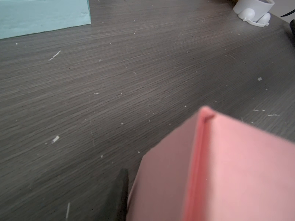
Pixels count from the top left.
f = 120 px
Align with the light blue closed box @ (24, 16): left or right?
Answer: left
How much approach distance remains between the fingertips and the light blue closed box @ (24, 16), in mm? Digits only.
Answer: 146
